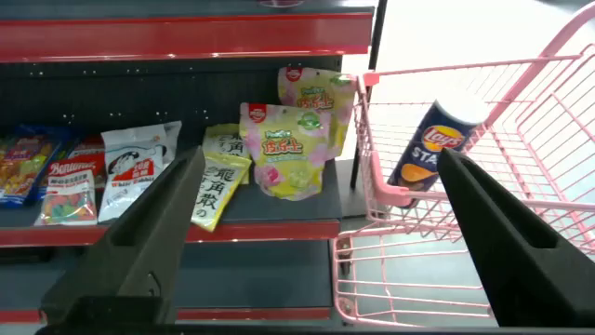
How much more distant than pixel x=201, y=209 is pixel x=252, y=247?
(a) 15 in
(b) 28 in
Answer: a
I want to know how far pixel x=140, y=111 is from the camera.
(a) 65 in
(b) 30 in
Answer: b
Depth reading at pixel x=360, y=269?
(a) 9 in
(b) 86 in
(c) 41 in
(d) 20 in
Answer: c
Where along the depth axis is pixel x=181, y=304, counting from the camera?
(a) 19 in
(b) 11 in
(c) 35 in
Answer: c
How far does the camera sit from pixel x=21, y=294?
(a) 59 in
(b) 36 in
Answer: b
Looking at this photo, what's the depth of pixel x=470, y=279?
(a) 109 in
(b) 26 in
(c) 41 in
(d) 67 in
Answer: c
